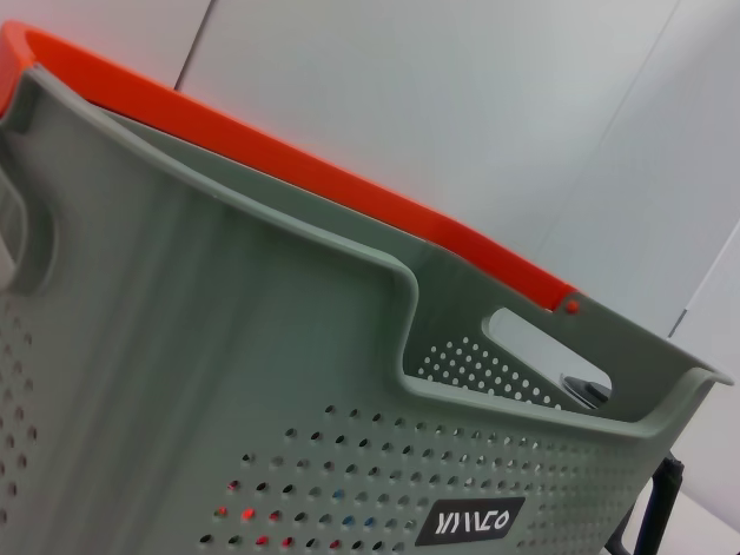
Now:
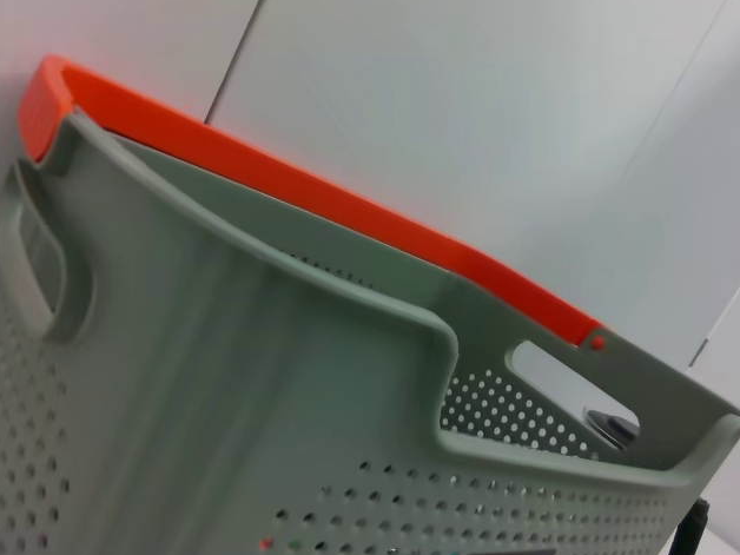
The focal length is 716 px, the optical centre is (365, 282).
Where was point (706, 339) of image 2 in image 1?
[685, 310]
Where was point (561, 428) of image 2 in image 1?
[536, 391]
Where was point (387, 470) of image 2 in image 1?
[353, 415]
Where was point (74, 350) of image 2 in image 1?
[39, 301]
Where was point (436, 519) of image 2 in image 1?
[404, 464]
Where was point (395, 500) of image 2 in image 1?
[362, 444]
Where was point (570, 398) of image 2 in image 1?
[547, 365]
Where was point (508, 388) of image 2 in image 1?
[485, 354]
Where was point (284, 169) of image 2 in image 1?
[256, 136]
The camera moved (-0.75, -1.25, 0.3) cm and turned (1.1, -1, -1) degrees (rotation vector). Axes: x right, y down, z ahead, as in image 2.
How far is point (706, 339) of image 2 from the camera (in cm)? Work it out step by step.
Match in image 1: (685, 310)
Lens distortion: small
With the camera's turn undone = (685, 310) rotated by (-1.1, 1, 1) degrees = (700, 330)
Disparity in y = 330 − 339 = -9 px, too small to triangulate
Estimated depth ≈ 94.6 cm
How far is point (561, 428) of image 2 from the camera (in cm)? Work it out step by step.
Match in image 1: (536, 391)
Lens distortion: small
With the camera's turn undone = (536, 391) rotated by (-1.1, 1, 1) degrees = (548, 409)
Disparity in y = 409 − 428 = -19 px
Pixels from centre = 409 − 282 = 127 px
Depth = (focal length × move down − pixels from centre × move ahead) / disparity = (716 × (-1.25) − 127 × 0.3) / (-19) = (-895 − 38.1) / (-19) = -933.1 / (-19) = 49.1 cm
